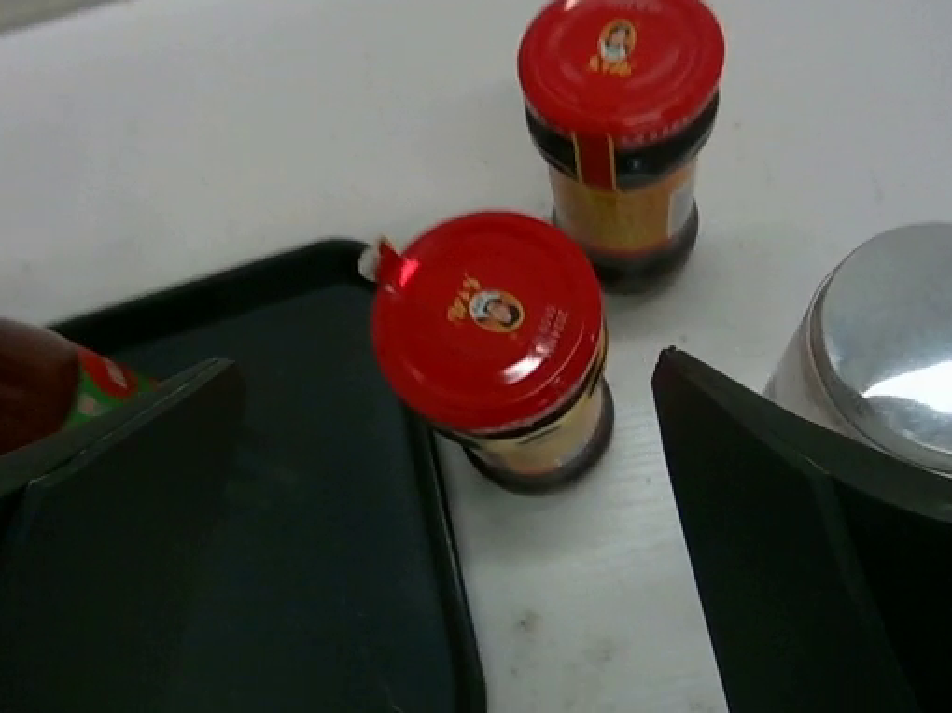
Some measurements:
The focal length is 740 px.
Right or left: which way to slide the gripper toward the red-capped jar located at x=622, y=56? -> right
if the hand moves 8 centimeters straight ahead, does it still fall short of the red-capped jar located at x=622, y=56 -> yes
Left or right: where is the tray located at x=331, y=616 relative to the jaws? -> left
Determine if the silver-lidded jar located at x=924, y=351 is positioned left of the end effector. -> no
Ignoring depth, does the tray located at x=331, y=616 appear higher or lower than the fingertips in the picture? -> lower
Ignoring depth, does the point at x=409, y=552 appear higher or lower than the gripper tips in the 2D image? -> lower
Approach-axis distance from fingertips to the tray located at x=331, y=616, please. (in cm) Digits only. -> 0.8
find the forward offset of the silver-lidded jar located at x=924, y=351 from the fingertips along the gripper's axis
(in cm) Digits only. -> 1.1
